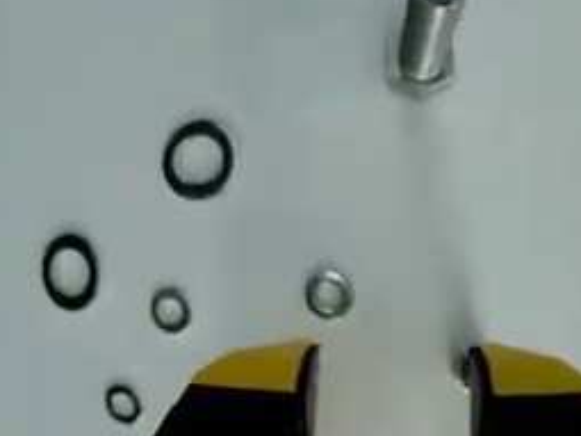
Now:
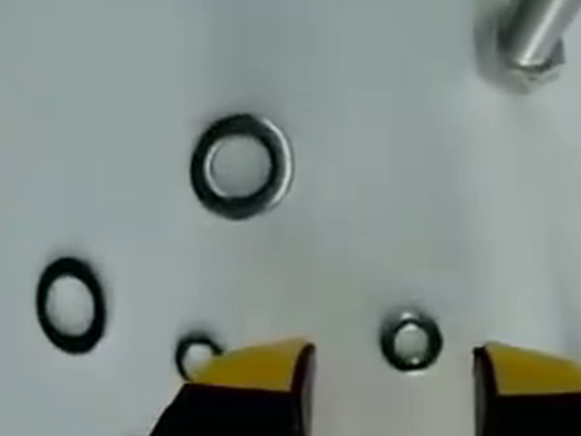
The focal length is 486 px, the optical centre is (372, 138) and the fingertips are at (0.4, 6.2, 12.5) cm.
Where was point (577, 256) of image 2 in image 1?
[467, 235]
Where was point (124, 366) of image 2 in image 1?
[112, 318]
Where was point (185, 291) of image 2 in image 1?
[160, 257]
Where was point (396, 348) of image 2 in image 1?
[315, 300]
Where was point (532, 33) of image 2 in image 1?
[420, 54]
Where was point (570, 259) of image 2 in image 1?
[461, 237]
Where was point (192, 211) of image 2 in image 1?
[164, 193]
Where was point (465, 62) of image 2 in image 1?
[372, 73]
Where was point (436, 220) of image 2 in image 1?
[348, 203]
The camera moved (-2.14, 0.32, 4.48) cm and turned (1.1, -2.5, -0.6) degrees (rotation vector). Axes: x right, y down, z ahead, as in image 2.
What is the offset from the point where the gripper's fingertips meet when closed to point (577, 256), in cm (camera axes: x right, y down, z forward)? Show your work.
Match in image 1: (467, 235)
Lens distortion: too large to triangulate
Depth by eye ≈ 14.5 cm
Right of the camera ≈ 6.7 cm
Down from the camera ≈ 3.9 cm
From the fingertips = (right, down, depth) - fingertips = (6.7, 3.9, 14.5) - (0.4, 6.2, 12.5) = (6.3, -2.3, 2.0) cm
Between the fingers? no
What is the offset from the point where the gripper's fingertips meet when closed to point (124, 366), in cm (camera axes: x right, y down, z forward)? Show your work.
Match in image 1: (112, 318)
Lens distortion: too large to triangulate
Depth by eye ≈ 13.5 cm
Right of the camera ≈ -8.4 cm
Down from the camera ≈ 7.7 cm
From the fingertips = (right, down, depth) - fingertips = (-8.4, 7.7, 13.5) - (0.4, 6.2, 12.5) = (-8.8, 1.5, 1.0) cm
Between the fingers? no
